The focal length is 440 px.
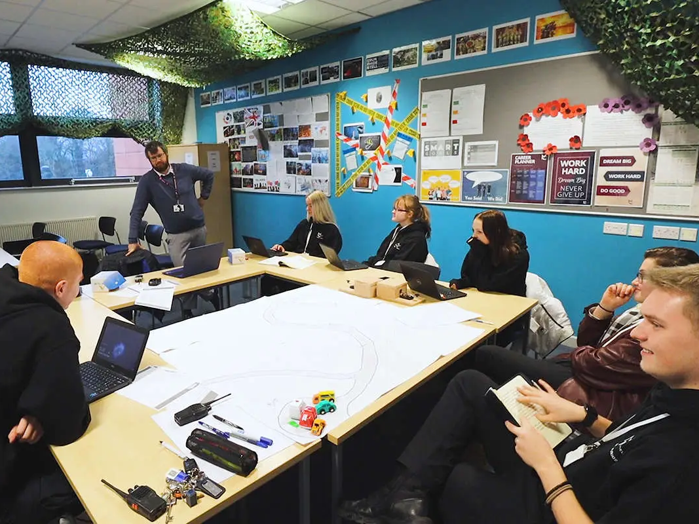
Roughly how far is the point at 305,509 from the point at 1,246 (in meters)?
5.83

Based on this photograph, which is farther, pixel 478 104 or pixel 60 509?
pixel 478 104

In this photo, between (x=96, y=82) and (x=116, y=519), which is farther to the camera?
(x=96, y=82)

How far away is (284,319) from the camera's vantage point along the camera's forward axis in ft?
7.18

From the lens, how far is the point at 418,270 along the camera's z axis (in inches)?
97.7

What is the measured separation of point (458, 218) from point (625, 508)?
326cm

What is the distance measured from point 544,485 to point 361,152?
3.90 metres

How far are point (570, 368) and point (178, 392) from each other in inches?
63.2

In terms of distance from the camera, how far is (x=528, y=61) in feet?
11.0

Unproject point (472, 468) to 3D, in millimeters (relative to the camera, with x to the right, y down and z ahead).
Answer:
(401, 672, 1438)

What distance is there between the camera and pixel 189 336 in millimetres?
1965

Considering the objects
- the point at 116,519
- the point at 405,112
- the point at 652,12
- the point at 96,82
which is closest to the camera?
the point at 116,519

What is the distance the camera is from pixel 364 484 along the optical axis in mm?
2011

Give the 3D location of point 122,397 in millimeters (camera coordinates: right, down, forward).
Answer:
(-744, 446, 1474)

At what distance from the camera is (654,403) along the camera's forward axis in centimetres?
103

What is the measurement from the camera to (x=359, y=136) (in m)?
4.61

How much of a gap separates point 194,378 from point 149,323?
2.76 m

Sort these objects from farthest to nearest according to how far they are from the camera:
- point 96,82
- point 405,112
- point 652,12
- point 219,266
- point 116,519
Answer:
point 96,82 > point 405,112 > point 219,266 > point 652,12 > point 116,519

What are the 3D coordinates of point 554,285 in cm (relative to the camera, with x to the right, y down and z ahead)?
(164, 19, 351)

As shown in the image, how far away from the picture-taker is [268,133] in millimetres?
5641

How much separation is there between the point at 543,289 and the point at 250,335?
76.2 inches

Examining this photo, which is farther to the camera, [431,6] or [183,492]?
[431,6]

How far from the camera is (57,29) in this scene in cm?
453
